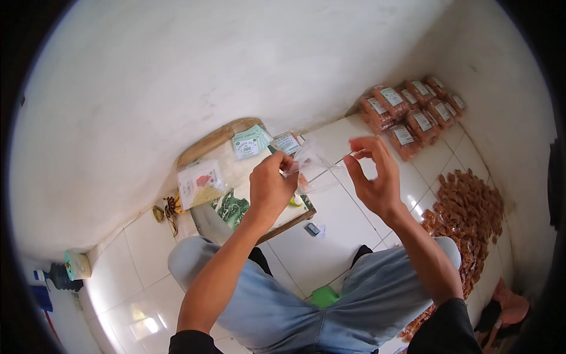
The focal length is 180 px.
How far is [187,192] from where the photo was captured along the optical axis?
0.594 meters

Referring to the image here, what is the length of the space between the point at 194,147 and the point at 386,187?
2.038 feet

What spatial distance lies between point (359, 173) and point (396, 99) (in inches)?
28.87

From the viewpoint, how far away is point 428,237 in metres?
0.221

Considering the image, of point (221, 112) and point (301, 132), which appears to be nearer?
point (221, 112)

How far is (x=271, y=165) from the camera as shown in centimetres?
29.9

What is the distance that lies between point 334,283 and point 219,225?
500mm

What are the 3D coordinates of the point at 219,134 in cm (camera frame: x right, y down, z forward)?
(-24.2, -17.9, 61.5)

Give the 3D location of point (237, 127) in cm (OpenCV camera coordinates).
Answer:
(-17.6, -20.6, 62.9)

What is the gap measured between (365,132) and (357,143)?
67.4cm

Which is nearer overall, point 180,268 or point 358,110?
point 180,268

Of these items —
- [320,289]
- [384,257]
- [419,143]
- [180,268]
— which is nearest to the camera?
[180,268]

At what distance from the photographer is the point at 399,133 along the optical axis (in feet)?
2.479

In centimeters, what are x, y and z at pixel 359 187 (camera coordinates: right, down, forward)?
(10.8, 0.5, 25.1)

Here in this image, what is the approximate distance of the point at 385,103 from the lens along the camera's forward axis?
0.711 meters

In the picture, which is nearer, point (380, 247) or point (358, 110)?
point (380, 247)

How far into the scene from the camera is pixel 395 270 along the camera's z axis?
0.334 meters

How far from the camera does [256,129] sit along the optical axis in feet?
2.154

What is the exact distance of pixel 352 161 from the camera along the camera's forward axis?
0.254 metres

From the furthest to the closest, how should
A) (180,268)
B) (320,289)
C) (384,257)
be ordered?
(320,289) > (384,257) > (180,268)

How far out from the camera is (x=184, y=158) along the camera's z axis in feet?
1.990

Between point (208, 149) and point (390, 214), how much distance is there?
62.2cm

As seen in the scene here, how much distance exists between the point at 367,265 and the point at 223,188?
0.563 m
